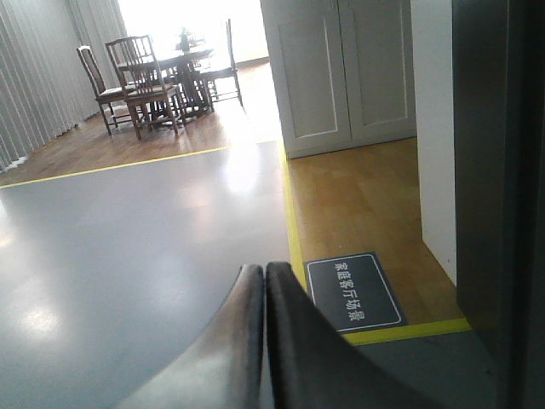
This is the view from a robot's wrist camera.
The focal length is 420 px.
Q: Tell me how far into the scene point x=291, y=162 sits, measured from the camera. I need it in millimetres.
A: Looks like 2862 millimetres.
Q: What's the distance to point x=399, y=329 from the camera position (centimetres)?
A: Its depth is about 131.2 centimetres.
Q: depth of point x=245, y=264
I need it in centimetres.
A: That's 182.4 centimetres.
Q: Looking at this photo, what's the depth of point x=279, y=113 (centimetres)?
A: Looks like 280.7 centimetres.
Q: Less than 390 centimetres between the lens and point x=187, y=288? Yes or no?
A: Yes.
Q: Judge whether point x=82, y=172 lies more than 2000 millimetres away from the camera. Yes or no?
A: Yes.
